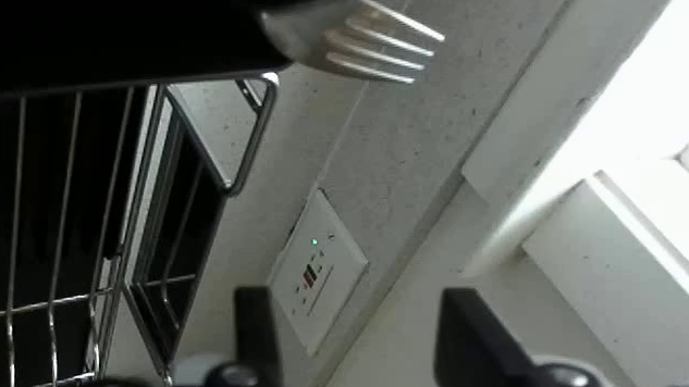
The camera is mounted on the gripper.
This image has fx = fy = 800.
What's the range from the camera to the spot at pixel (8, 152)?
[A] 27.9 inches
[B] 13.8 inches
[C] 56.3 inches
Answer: [B] 13.8 inches
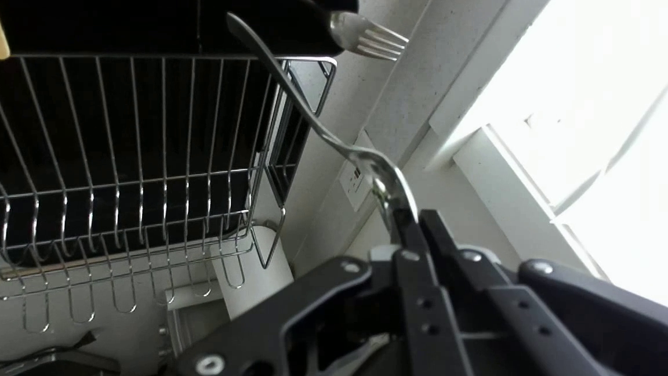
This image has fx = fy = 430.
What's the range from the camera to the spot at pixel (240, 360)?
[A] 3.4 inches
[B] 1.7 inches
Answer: [A] 3.4 inches
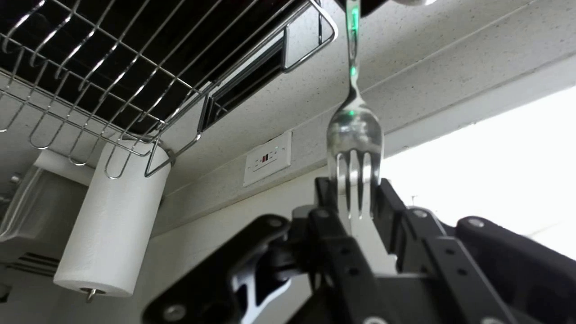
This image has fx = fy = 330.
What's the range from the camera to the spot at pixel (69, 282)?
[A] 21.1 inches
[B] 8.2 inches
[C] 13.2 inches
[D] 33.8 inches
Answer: [A] 21.1 inches
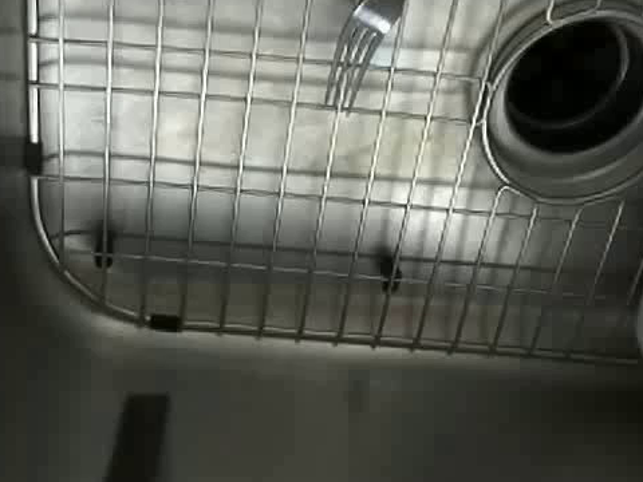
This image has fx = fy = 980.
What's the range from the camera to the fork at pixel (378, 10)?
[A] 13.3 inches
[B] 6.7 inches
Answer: [A] 13.3 inches
